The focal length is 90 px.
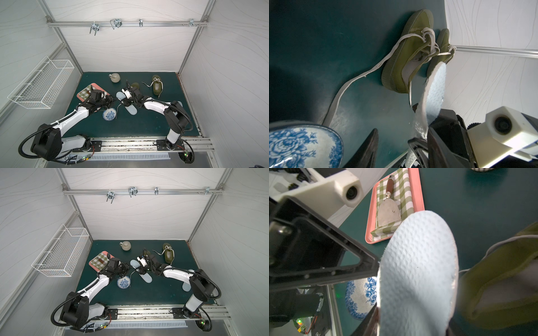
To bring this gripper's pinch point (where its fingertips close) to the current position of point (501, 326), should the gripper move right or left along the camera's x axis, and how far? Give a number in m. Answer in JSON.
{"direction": "right", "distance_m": 0.120}

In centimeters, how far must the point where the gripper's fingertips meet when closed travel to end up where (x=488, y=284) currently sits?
12.3

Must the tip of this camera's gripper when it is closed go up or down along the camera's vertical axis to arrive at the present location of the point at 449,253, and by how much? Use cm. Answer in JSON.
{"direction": "up", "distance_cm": 4.9}

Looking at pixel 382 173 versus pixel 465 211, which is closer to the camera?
pixel 465 211

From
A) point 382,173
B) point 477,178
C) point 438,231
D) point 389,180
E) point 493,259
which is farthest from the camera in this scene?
point 382,173

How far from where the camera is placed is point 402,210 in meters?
0.314

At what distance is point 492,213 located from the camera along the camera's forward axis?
0.210 m

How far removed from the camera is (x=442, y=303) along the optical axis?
0.215ft

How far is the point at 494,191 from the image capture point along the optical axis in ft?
0.741

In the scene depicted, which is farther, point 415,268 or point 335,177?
point 335,177

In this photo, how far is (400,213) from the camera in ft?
1.033

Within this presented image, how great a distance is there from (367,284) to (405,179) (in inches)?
14.25

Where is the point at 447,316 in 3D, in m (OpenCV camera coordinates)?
(0.029, 0.041, 0.063)

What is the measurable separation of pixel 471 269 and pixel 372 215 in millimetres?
390

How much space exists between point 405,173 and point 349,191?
33.3 cm

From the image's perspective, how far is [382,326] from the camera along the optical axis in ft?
0.239

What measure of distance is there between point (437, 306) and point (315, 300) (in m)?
0.420

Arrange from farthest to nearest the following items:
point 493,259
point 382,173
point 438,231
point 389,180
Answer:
point 382,173 > point 389,180 > point 493,259 > point 438,231

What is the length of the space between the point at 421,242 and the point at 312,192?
11.0 cm

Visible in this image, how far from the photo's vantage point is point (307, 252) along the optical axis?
8.3 cm

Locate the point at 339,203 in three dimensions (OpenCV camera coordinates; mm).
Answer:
(-78, -52, 112)

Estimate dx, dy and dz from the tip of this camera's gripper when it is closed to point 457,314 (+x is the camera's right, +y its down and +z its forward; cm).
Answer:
(9.0, 5.7, 7.7)

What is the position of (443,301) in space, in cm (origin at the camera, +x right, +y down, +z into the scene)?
(2.7, 3.3, 6.5)

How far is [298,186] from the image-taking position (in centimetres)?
8.5

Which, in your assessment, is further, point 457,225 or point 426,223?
point 457,225

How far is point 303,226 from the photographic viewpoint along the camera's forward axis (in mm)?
77

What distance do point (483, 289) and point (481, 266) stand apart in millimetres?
33
